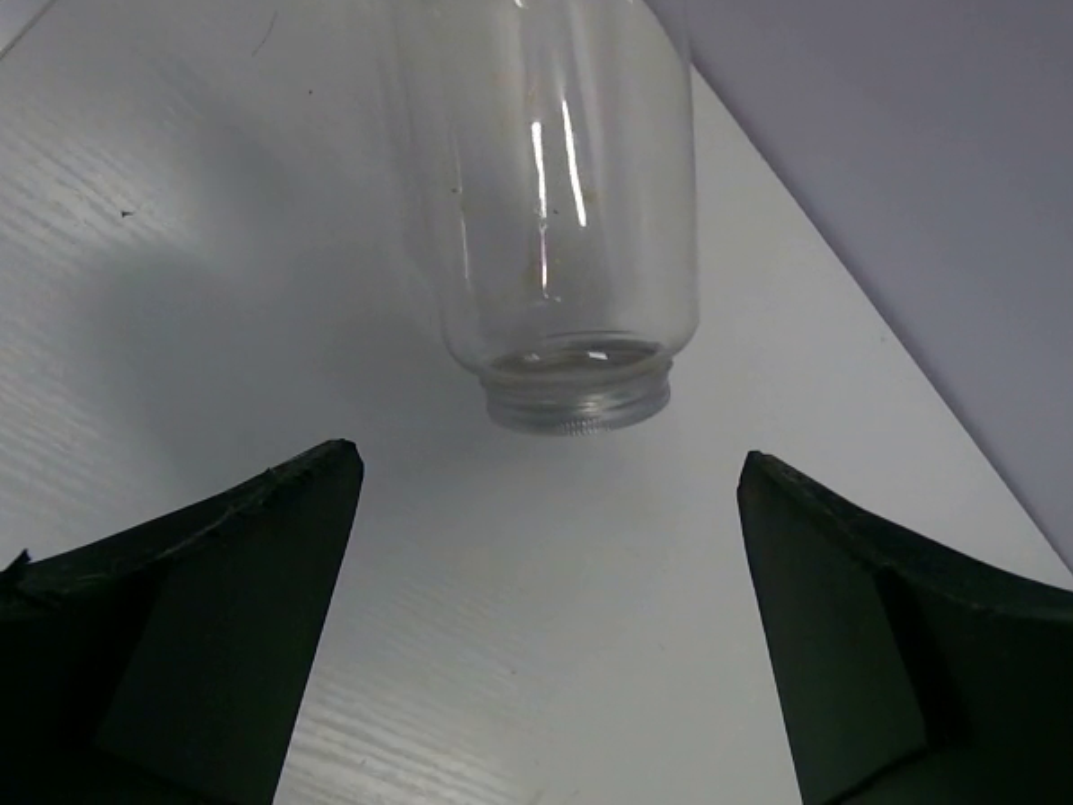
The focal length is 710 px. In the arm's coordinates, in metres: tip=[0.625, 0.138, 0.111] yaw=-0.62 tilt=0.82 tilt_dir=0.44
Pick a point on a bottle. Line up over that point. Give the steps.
Bottle: at (549, 94)
Spot straight below the gripper: (431, 387)
Error right in the picture: about 0.038 m
Error up in the picture: about 0.091 m
Picture right, in the arm's axes = (cos(yaw), sin(yaw)) = (cos(-0.62), sin(-0.62)) = (0.814, -0.581)
Picture up, in the arm's axes = (-sin(yaw), cos(yaw)) = (0.581, 0.814)
Move = error right * picture right + error up * picture up = 0.038 * (0.814, -0.581) + 0.091 * (0.581, 0.814) = (0.084, 0.052) m
Goal = tip + move = (0.625, 0.138) + (0.084, 0.052) = (0.709, 0.190) m
Distance to move = sqrt(0.084^2 + 0.052^2) = 0.099 m
Lined up already (within 0.02 m)? 0.099 >= 0.02, so no
